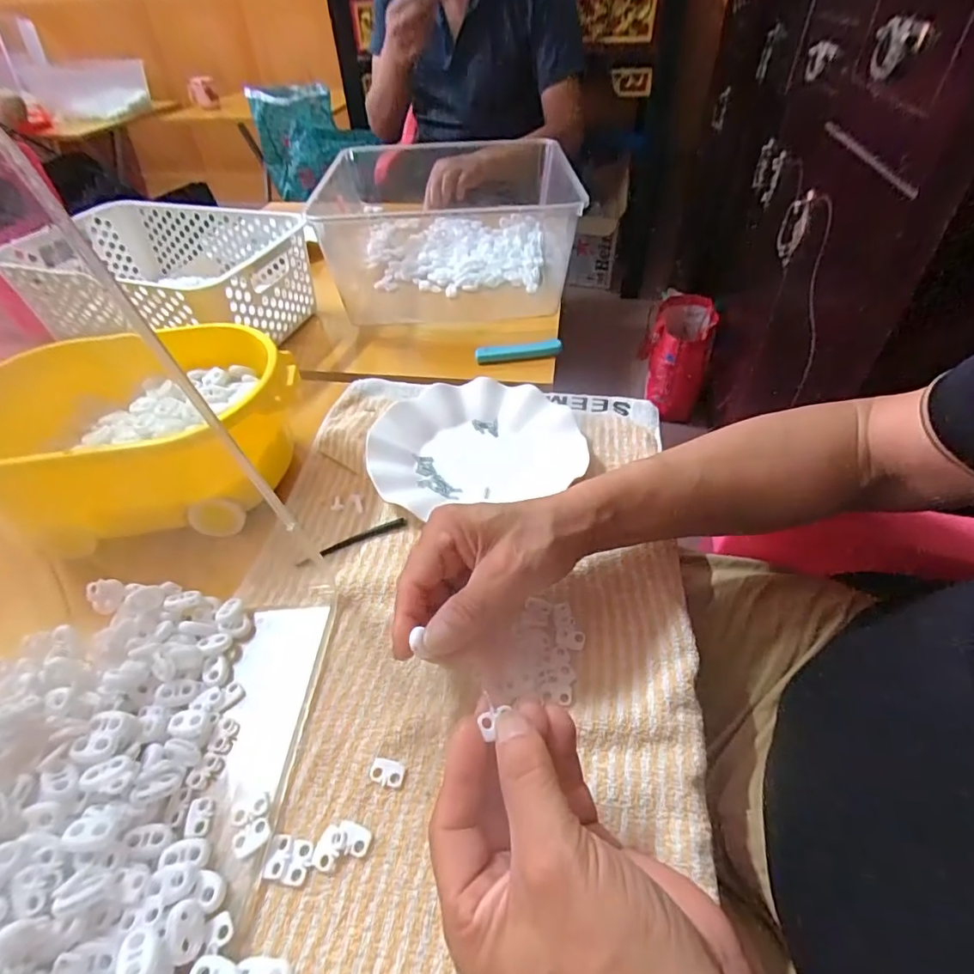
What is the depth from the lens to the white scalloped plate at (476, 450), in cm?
47.5
